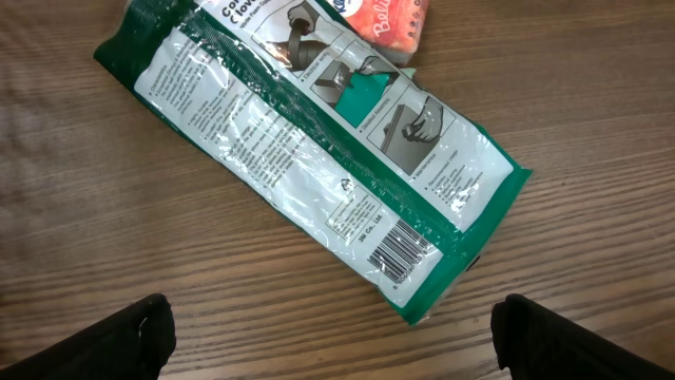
In the camera's frame, what displacement brings the barcode at 402,249 to where the package at 390,177 is? Give left/right, up/down and forward/back. Answer in cm. Positive means right and up and forward. -> -0.9, 4.8, -0.7
From this view, does the barcode appear narrower than 5 centimeters? -> yes
